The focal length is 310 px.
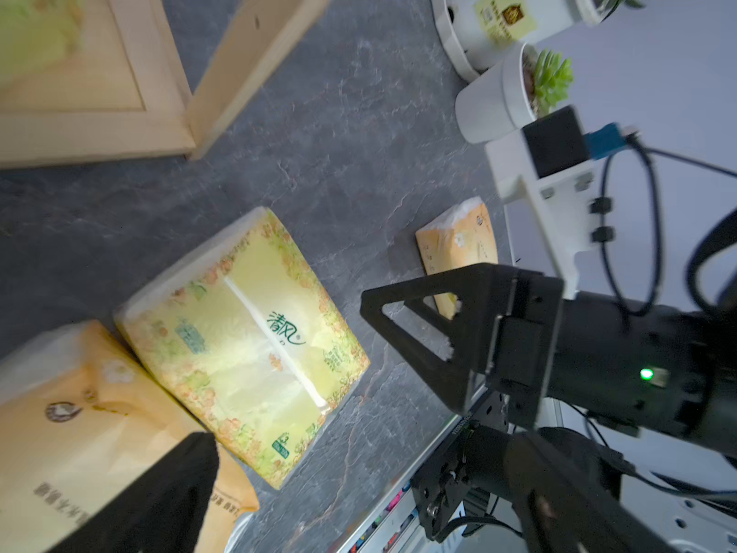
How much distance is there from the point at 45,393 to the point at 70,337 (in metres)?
0.023

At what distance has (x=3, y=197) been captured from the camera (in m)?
0.137

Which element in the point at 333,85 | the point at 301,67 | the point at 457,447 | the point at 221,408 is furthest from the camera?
the point at 457,447

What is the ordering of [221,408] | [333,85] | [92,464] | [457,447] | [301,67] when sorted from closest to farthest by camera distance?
[92,464] → [221,408] → [301,67] → [333,85] → [457,447]

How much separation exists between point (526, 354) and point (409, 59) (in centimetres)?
33.5

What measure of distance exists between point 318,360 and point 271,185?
0.124 metres

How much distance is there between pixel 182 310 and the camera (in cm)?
14.7

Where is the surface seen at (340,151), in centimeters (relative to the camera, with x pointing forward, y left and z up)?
(27.4, 2.5, 10.4)

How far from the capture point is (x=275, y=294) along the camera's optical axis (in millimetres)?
183

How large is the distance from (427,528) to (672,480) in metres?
0.215

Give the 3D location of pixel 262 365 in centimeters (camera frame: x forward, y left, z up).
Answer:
(17.1, 5.9, -4.6)

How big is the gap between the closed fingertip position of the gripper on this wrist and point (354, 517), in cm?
22.4

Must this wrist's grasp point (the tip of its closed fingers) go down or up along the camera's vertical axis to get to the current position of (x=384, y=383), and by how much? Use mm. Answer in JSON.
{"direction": "down", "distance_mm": 46}

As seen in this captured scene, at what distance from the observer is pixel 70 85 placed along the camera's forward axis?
5.36 inches

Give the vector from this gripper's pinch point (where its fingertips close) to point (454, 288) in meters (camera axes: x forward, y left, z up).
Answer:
(0.052, -0.044, 0.044)

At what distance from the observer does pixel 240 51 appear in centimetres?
11.6

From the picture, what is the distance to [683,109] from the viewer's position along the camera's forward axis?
39.3 cm

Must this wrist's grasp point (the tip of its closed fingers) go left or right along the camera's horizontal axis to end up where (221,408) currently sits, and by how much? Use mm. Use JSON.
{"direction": "left", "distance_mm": 72}

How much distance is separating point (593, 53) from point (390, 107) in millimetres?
319

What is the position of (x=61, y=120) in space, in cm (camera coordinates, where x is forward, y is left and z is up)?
(13.3, 13.9, 6.6)

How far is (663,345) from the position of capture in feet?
0.437

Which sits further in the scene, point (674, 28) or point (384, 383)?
point (674, 28)

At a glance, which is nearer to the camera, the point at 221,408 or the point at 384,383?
the point at 221,408

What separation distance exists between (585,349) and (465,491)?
0.303 m

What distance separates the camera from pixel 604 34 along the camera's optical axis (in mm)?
415

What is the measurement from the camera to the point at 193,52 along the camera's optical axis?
19.5 cm

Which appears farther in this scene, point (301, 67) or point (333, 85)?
point (333, 85)
